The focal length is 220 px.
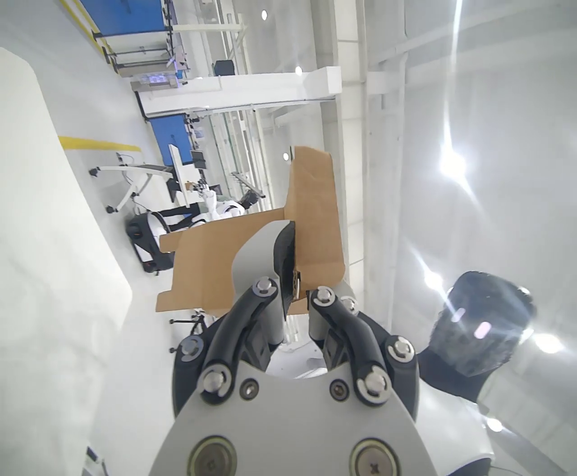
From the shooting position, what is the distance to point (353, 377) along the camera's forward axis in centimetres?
6.2

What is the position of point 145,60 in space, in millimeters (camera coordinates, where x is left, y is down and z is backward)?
(2704, -3208, -3619)

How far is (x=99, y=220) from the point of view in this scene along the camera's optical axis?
1.78 metres

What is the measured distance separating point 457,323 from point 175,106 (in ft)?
18.91

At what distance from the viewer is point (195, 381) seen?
0.06m

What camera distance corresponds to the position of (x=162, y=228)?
2.43 metres

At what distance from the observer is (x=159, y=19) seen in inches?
104.51

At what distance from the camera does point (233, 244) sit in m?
0.18

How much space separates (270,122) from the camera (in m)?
5.83

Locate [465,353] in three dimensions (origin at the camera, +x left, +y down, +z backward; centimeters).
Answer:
(-34.0, 23.0, -40.8)

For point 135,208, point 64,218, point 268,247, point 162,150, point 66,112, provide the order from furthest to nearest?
1. point 162,150
2. point 135,208
3. point 66,112
4. point 64,218
5. point 268,247

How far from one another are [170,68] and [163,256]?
3.96 metres

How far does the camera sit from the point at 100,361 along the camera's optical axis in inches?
14.69

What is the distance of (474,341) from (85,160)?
2.79 metres

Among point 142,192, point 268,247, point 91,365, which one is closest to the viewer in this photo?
point 268,247

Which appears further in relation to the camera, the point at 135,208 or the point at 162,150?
the point at 162,150

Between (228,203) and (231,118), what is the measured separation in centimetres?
422.8

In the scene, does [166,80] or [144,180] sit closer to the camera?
[144,180]

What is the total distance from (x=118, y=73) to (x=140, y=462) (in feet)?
17.91

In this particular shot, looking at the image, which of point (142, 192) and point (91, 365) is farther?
point (142, 192)

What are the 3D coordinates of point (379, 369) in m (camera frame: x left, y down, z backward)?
(-0.025, 0.039, -0.062)

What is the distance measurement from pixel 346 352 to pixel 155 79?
234.46 inches

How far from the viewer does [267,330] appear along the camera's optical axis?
91 millimetres
